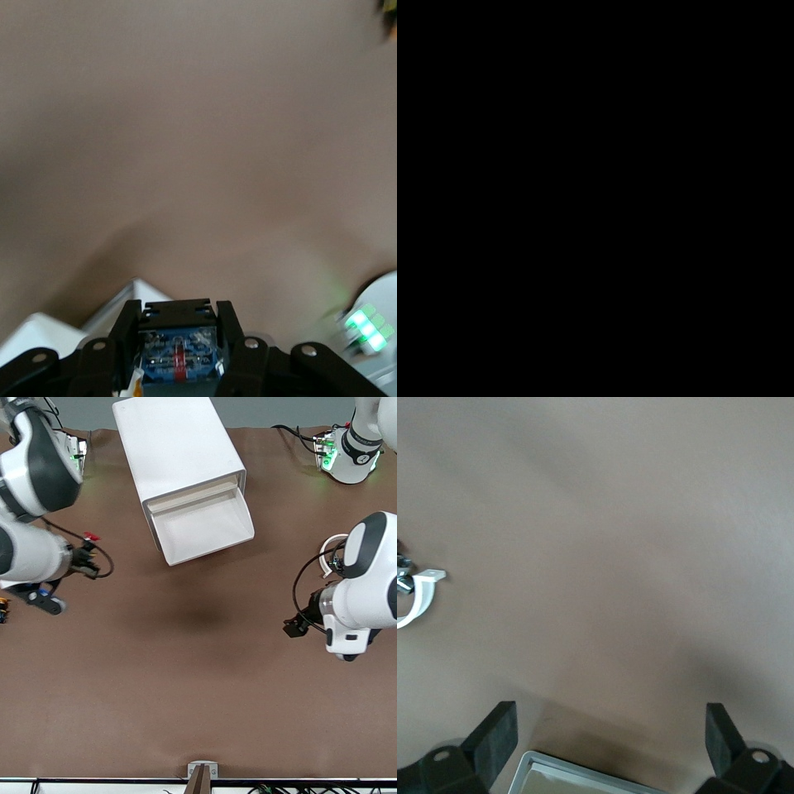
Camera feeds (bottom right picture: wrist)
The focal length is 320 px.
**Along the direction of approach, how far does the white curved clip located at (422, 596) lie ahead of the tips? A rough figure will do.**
0.24 meters

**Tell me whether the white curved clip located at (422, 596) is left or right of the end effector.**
left

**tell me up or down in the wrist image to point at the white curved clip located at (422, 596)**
up

